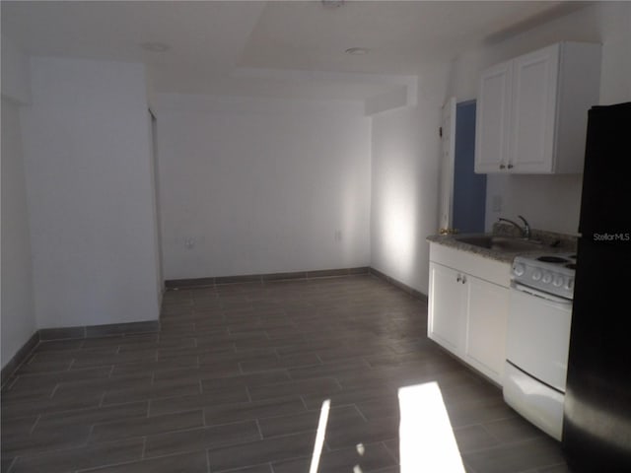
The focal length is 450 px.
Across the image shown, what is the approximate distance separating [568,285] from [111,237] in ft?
11.6

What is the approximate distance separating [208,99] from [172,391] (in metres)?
3.78

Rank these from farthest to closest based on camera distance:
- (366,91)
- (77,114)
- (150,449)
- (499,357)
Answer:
1. (366,91)
2. (77,114)
3. (499,357)
4. (150,449)

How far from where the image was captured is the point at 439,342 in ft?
11.6

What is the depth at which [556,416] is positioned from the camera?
235 cm

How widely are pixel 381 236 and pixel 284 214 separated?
135 centimetres

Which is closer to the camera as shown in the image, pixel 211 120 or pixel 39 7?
pixel 39 7

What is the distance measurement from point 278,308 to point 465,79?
2.92 meters

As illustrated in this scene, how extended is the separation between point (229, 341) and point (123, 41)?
2483 millimetres

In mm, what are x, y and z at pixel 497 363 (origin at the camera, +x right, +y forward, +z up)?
(1152, 2865, -802)

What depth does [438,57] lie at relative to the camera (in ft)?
13.7

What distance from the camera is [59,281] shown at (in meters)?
3.93

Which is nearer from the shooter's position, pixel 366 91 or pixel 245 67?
pixel 245 67

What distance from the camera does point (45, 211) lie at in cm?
384

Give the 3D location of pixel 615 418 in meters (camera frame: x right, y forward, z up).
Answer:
(1.29, 1.94, -0.78)

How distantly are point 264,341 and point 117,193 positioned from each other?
183 cm

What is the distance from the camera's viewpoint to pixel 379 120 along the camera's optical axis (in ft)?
19.9

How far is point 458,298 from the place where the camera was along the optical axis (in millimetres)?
3254

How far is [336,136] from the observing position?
6.17 metres

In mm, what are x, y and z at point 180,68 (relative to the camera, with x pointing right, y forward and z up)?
(-1213, 4078, 1515)

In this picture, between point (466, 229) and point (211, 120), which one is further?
point (211, 120)

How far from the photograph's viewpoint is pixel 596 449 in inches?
79.8

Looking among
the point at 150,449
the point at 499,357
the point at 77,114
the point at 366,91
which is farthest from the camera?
the point at 366,91
